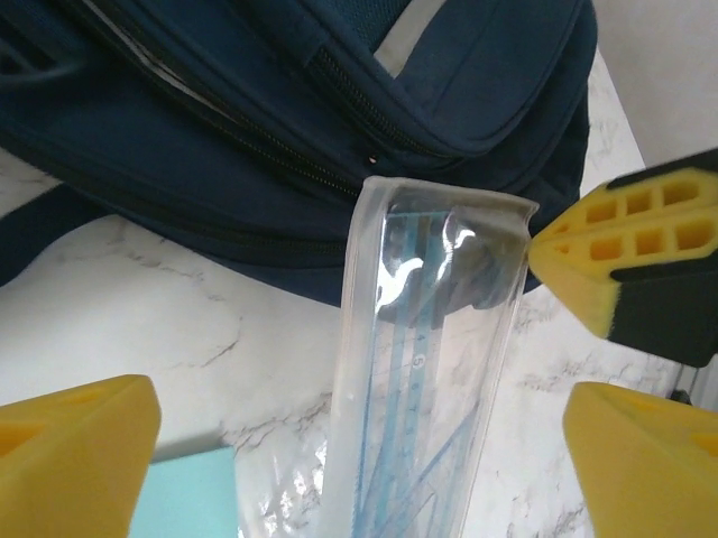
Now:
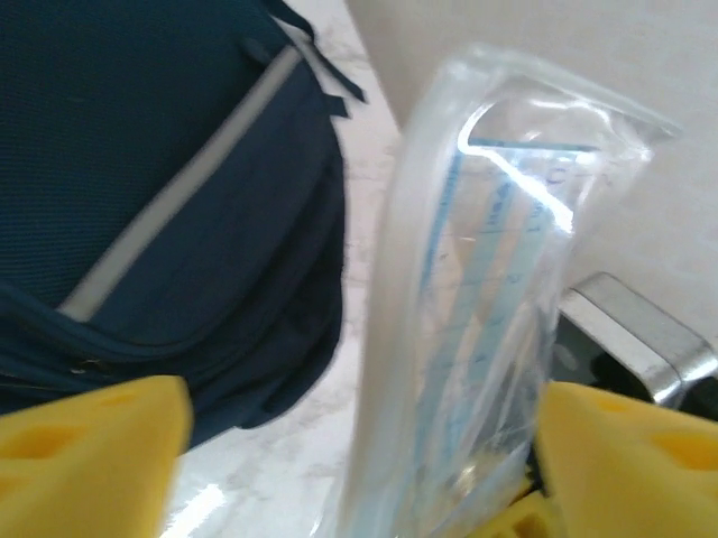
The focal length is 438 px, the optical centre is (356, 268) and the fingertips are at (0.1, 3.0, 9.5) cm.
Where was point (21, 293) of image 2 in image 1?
[341, 21]
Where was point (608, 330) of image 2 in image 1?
out of view
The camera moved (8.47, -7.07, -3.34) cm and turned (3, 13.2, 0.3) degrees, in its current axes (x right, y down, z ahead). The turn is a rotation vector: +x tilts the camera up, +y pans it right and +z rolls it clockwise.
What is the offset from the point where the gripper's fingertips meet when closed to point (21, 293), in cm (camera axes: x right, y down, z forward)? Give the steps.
Match in image 1: (341, 21)
Lens distortion: small
With the camera's turn undone = (341, 21) rotated by (-3, -13.2, -0.3) degrees = (238, 43)
Shift in y = 43 - 293 = -250 px
Pixels from centre = 43 - 268 = -225 px
Depth = (focal length · move down - pixels from centre · move ahead) / shift = (438 · (-7.07) - (-225) · (-3.34)) / (-250) = (-3096.66 - 751.5) / (-250) = -3848.16 / (-250) = 15.4 cm
Right of the camera = (x - centre x) · depth / focal length = (21 - 356) · 15.4 / 438 = -11.8 cm
Down from the camera = (y - centre y) · depth / focal length = (293 - 268) · 15.4 / 438 = 0.9 cm
Offset = (right, down, depth) - fingertips = (-11.8, 0.9, 15.4) - (0.1, 3.0, 9.5) = (-11.9, -2.1, 5.9) cm
If I closed now, would that point be between the fingertips? no
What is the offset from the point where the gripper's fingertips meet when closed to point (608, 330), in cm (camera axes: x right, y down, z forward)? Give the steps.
Match in image 1: out of view, so can't triangulate
Estimated depth ≈ 12.9 cm
Right of the camera = (x - centre x) · depth / focal length = (608 - 356) · 12.9 / 438 = 7.4 cm
Down from the camera = (y - centre y) · depth / focal length = (330 - 268) · 12.9 / 438 = 1.8 cm
Offset = (right, down, depth) - fingertips = (7.4, 1.8, 12.9) - (0.1, 3.0, 9.5) = (7.3, -1.2, 3.4) cm
If I closed now, would that point be between the fingertips? no
